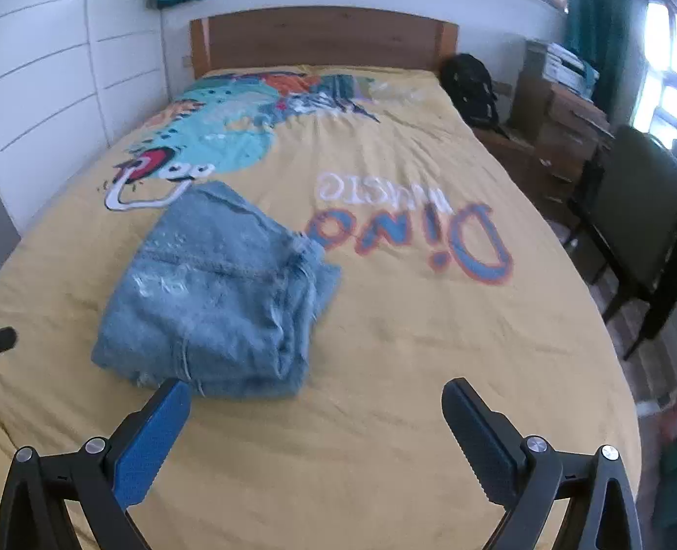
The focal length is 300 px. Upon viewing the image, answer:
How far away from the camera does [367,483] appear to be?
23.3cm

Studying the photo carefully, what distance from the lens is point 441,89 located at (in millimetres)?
1274

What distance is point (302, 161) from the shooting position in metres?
0.668

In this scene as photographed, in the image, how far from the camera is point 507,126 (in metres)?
1.523

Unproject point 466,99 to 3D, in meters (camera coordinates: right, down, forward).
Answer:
(0.687, -0.934, 1.310)

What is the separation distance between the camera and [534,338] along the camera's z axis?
357mm

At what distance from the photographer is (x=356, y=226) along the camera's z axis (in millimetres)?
499

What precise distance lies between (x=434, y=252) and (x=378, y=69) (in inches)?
52.02

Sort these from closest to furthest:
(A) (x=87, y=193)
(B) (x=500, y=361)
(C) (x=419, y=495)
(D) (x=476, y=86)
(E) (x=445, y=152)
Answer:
(C) (x=419, y=495), (B) (x=500, y=361), (A) (x=87, y=193), (E) (x=445, y=152), (D) (x=476, y=86)

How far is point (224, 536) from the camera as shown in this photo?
181 mm

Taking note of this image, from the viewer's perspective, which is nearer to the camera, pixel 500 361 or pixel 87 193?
pixel 500 361

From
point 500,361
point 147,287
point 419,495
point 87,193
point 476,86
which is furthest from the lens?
point 476,86

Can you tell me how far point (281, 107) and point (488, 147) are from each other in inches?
42.16

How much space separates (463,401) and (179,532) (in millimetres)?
285

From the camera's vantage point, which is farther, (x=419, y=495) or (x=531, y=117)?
(x=531, y=117)

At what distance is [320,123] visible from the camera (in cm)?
88.8

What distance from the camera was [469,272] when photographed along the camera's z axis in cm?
43.6

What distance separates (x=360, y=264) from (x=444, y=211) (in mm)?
238

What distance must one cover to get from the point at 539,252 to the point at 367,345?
1.381 ft

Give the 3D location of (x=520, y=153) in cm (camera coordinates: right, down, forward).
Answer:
(101.4, -68.0, 136.4)

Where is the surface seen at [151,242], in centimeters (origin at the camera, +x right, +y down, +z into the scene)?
(-24.7, -4.7, 34.7)

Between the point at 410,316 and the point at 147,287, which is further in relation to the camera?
the point at 410,316

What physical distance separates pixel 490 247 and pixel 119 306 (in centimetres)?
56.4
